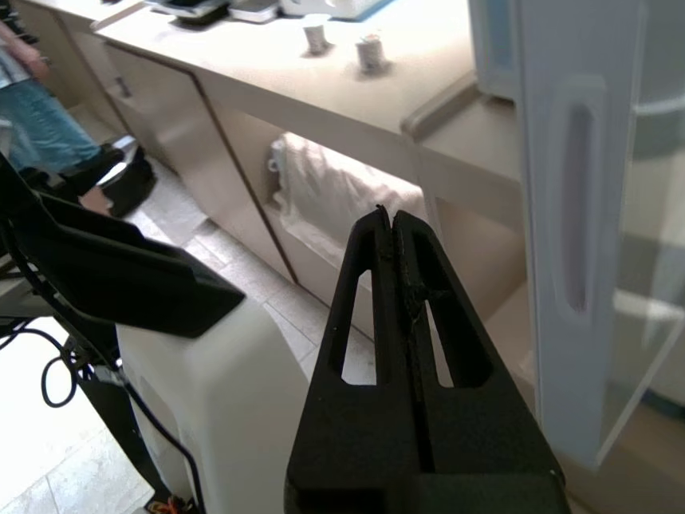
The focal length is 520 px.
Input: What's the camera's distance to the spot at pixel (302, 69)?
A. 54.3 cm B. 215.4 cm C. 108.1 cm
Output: C.
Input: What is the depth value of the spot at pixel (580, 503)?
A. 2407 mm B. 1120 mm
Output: B.
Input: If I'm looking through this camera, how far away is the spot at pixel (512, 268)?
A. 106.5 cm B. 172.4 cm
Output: A.
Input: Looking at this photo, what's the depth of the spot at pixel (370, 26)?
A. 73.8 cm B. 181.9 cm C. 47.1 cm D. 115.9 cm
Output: D.
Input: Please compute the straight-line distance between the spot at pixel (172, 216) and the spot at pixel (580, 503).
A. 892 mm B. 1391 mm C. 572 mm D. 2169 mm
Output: D.
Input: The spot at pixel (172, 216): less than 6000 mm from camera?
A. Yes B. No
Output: A.
